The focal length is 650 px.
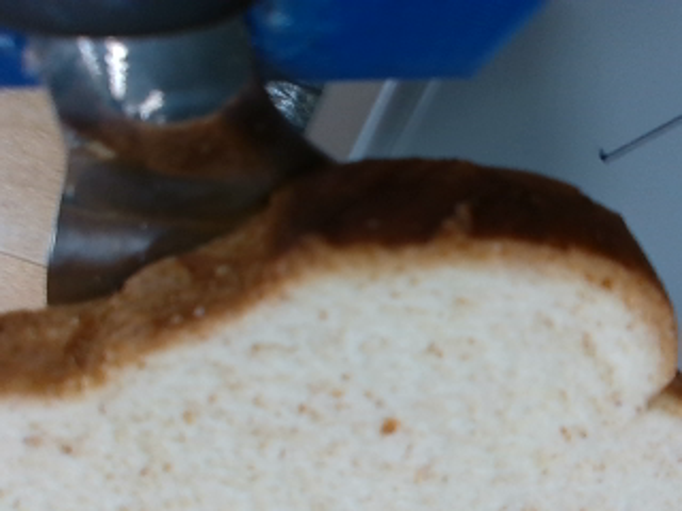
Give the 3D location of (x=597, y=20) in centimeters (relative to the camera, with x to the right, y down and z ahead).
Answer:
(6.2, -5.8, 16.4)

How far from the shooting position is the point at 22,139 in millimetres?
393

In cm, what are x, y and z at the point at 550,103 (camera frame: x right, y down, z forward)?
(5.3, -4.0, 17.5)

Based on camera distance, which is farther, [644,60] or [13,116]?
[13,116]

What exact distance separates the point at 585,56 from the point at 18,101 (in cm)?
33.0

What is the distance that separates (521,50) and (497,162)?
0.031m

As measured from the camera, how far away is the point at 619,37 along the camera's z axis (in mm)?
168

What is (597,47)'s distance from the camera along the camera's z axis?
0.553 feet

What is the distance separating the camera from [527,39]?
0.534ft

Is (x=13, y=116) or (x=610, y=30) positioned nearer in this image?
(x=610, y=30)

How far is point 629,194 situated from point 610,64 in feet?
0.147

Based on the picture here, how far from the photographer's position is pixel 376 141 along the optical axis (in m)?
0.171

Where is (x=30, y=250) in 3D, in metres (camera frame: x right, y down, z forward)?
(-0.212, -0.002, 0.435)

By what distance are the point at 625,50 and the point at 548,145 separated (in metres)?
0.030

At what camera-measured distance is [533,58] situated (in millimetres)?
166

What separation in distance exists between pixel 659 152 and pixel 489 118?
0.058 meters

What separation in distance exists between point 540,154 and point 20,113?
12.68 inches

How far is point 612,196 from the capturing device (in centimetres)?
19.8

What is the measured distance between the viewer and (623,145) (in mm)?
188

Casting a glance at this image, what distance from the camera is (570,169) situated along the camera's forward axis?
0.618 ft
